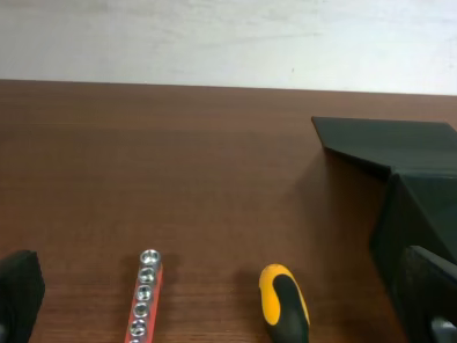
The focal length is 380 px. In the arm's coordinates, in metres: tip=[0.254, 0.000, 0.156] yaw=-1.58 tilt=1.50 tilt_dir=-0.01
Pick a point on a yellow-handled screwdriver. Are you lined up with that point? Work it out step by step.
Yellow-handled screwdriver: pixel (284, 304)
Going straight down, the gripper lands: below the picture
Gap right in the picture ≈ 0.049 m
Gap up in the picture ≈ 0.091 m
Picture right, in the arm's axes = (cos(yaw), sin(yaw)) = (cos(-1.58), sin(-1.58)) = (-0.009, -1.000)
Picture up, in the arm's axes = (-sin(yaw), cos(yaw)) = (1.000, -0.009)
Move = gap right × picture right + gap up × picture up = 0.049 × (-0.009, -1.000) + 0.091 × (1.000, -0.009) = (0.091, -0.050) m
New position = tip + move = (0.254, 0.000) + (0.091, -0.050) = (0.345, -0.050) m
Distance to move = √(0.091² + (-0.050)²) = 0.104 m
Lined up (within 0.02 m)? 0.104 ≥ 0.02, so no
